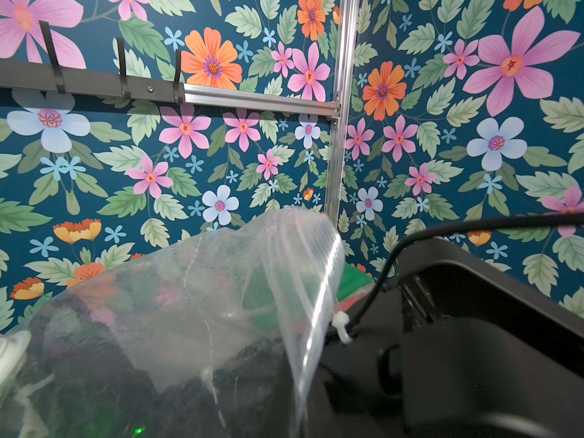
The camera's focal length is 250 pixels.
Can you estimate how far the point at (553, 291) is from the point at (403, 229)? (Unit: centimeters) About 27.4 cm, straight-line.
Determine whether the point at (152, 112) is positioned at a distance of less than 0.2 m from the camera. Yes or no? No
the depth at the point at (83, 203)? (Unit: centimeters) I'd estimate 42.2 cm.
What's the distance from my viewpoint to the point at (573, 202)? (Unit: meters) The camera is 0.358 m from the point at (573, 202).
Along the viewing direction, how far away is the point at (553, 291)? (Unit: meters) Around 0.396 m.
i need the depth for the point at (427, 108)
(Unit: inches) That's 19.6 in.
